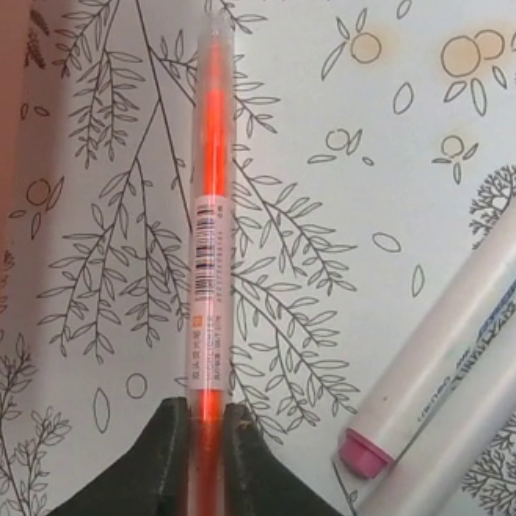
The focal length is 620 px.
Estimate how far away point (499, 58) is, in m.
0.155
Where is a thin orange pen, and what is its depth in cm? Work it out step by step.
Pixel: (215, 107)
Opposite edges: (189, 299), (230, 300)
Apparent size = √((230 − 189)² + (300 − 299)²) = 41 px
Physical size ≈ 1.0 cm
Distance from the camera = focal length × physical size / apparent size = 620 × 1.0 / 41 = 15.1 cm
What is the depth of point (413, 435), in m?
0.141
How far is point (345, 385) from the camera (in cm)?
15.0
